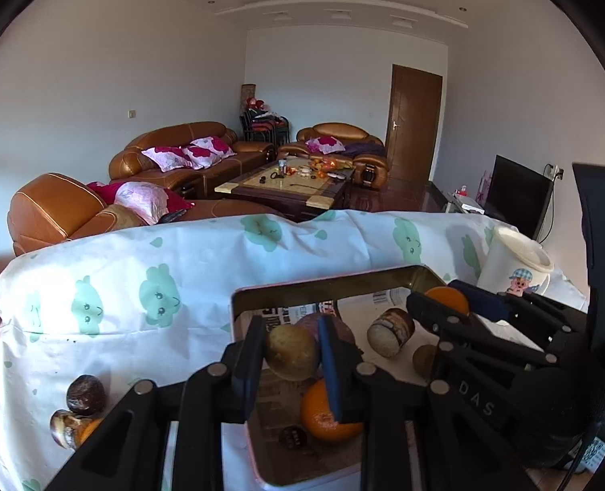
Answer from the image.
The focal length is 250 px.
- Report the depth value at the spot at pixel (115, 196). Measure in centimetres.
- 99.1 cm
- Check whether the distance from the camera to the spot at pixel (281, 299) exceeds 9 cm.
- yes
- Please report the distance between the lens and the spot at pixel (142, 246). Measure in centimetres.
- 20.8 cm
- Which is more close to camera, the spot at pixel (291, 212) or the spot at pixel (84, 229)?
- the spot at pixel (84, 229)
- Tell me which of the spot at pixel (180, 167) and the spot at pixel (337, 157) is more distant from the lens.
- the spot at pixel (337, 157)
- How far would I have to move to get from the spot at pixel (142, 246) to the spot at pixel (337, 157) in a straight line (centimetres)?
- 316.2 cm
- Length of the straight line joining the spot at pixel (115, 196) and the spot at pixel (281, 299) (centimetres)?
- 126.7 cm
